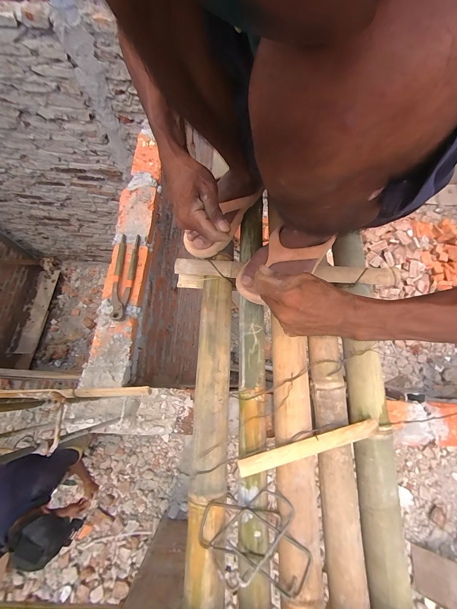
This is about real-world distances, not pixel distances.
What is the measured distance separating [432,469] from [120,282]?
2.786 metres

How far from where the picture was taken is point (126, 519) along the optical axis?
193.8 cm

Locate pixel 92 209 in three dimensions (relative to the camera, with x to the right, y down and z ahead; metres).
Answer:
(-0.998, -0.703, 1.801)

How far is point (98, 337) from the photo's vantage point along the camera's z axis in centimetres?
53.1

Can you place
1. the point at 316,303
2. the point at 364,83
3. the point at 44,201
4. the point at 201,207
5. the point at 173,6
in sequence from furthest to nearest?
1. the point at 44,201
2. the point at 201,207
3. the point at 316,303
4. the point at 173,6
5. the point at 364,83

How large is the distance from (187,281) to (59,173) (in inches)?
61.23

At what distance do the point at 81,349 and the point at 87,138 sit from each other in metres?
1.821

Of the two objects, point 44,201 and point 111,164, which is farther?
point 44,201

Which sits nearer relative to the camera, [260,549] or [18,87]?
[260,549]

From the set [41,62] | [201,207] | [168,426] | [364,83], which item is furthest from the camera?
[41,62]

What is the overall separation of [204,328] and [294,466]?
272 mm

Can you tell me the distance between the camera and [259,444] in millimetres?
410

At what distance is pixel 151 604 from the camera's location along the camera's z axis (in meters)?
1.189

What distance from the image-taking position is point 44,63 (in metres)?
1.043

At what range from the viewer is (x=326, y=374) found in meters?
0.448

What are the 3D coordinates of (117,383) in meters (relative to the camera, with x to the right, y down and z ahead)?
(-0.225, 0.160, 0.495)

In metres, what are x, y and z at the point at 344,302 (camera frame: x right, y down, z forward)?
(0.136, -0.002, 0.288)

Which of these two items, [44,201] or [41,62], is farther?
[44,201]

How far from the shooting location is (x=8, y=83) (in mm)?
1123

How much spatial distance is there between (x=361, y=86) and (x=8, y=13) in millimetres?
1564

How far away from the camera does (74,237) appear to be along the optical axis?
6.963 feet

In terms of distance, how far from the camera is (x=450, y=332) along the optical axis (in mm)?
253

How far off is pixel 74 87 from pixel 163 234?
3.185 ft
